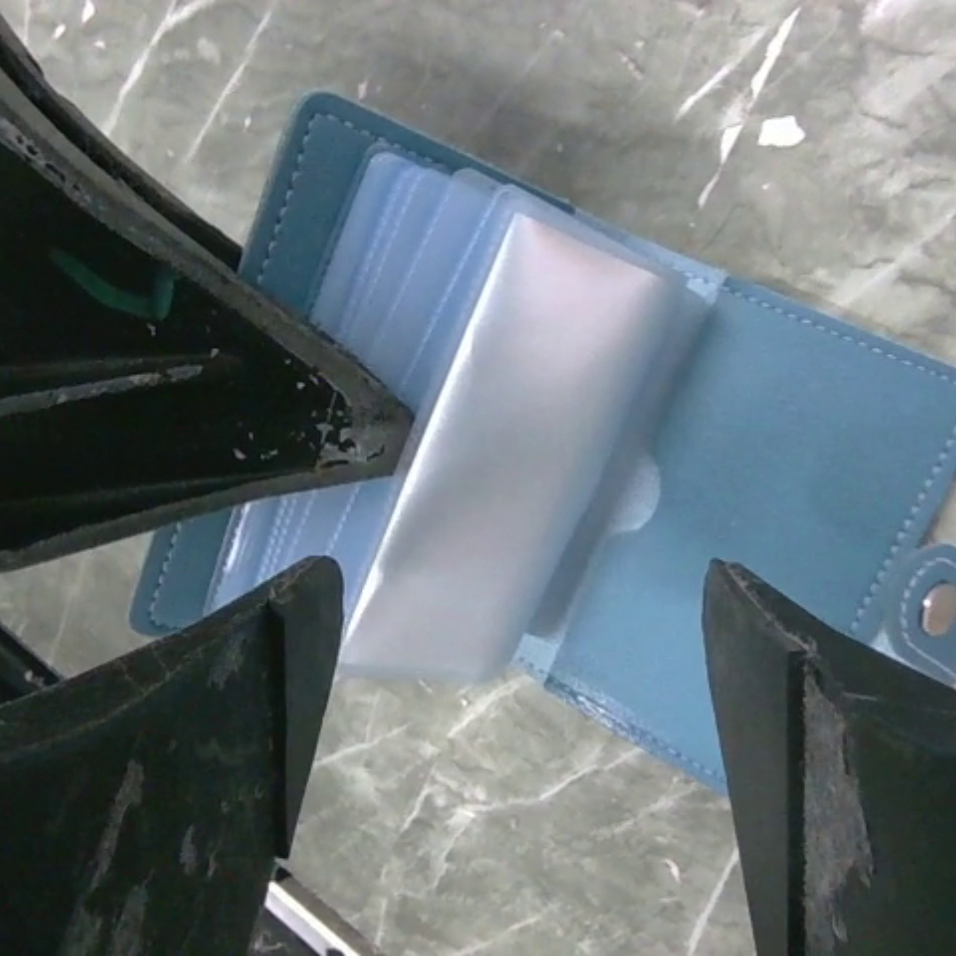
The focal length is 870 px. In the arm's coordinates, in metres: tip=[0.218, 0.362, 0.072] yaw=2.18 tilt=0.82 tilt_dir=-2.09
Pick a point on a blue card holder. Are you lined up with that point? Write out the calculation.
Blue card holder: pixel (821, 423)
Spot straight below the gripper: (635, 520)
Error right in the image ≈ 0.040 m
Error up in the image ≈ 0.024 m
Image right, in the arm's axes = (cos(yaw), sin(yaw)) = (cos(2.18), sin(2.18)) = (-0.572, 0.820)
Image up, in the arm's axes = (-sin(yaw), cos(yaw)) = (-0.820, -0.572)
Move = error right * image right + error up * image up = 0.040 * (-0.572, 0.820) + 0.024 * (-0.820, -0.572) = (-0.043, 0.019) m
New position = tip + move = (0.218, 0.362) + (-0.043, 0.019) = (0.175, 0.381) m
Distance to move = sqrt((-0.043)^2 + 0.019^2) = 0.047 m
Lined up (within 0.02 m)? 0.047 >= 0.02, so no
